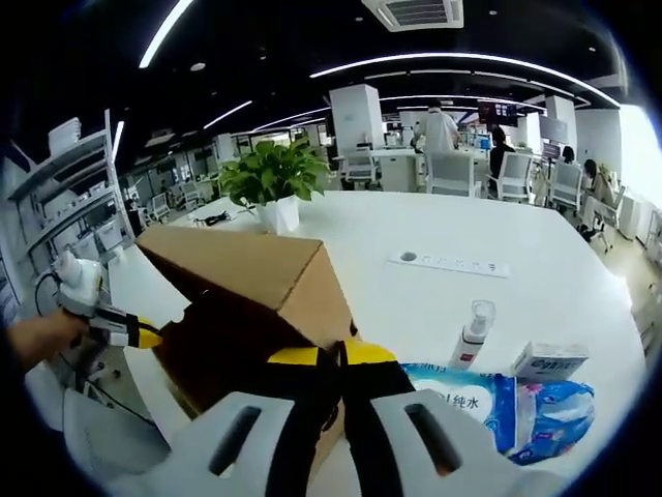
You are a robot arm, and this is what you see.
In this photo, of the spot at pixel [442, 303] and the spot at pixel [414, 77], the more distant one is the spot at pixel [414, 77].
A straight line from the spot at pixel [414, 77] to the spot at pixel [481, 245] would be 582.7cm long.
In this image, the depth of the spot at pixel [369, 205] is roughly 89.7cm.
